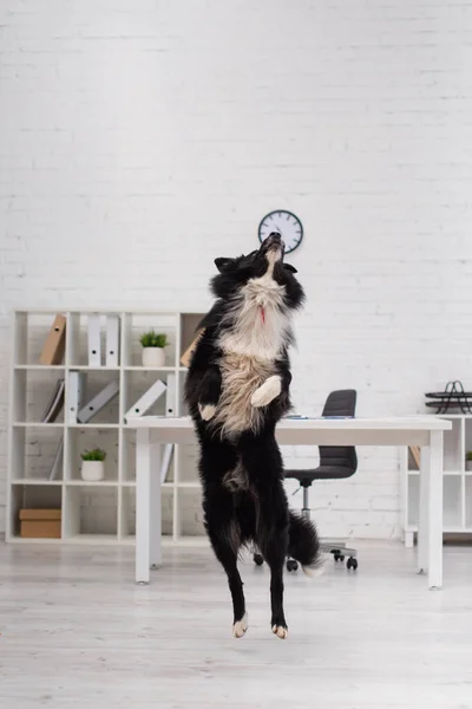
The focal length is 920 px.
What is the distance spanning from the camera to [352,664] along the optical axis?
2.93 meters

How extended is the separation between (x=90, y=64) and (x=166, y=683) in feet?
16.2

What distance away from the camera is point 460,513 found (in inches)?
235

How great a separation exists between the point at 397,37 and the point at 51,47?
7.99ft

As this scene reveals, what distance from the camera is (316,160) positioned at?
6.41 m

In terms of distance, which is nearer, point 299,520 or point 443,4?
point 299,520

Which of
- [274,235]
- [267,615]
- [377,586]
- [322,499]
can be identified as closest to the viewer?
[274,235]

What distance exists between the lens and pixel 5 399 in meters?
6.40

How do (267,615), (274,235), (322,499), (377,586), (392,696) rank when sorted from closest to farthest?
(392,696), (274,235), (267,615), (377,586), (322,499)

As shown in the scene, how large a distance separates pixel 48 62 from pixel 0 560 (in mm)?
3484

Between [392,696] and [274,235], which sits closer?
[392,696]

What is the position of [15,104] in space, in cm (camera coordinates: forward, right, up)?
(652, -156, 177)

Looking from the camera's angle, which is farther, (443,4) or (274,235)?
(443,4)

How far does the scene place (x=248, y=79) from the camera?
6.45 m

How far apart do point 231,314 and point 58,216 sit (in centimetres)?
370

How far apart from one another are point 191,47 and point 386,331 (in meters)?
2.41

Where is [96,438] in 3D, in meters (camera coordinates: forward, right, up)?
(6.37, -0.97, -0.58)

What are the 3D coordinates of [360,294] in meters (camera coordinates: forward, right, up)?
(6.35, 0.86, 0.41)

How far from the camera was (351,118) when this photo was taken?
21.0 feet

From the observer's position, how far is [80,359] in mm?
6438

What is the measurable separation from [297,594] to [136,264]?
3.00 m

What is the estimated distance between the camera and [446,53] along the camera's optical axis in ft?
21.0

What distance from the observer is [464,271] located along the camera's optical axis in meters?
6.34
